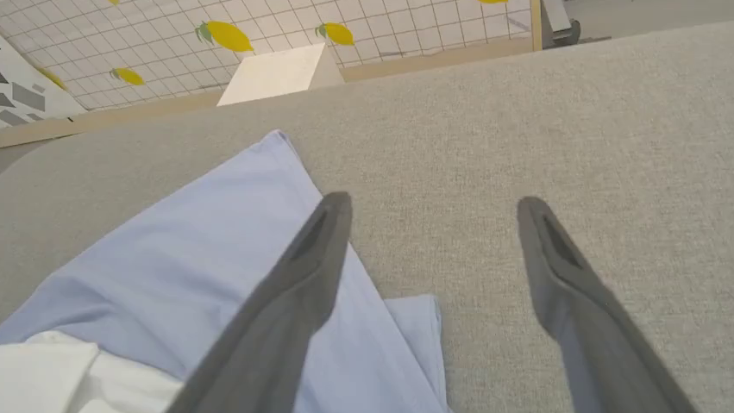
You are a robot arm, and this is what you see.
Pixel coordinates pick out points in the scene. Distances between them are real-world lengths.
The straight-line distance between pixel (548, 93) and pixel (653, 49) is 101 mm.
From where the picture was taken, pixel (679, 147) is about 262 mm away.
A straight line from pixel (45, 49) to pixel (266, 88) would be 608 mm long.
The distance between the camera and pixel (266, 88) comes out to 850 mm.
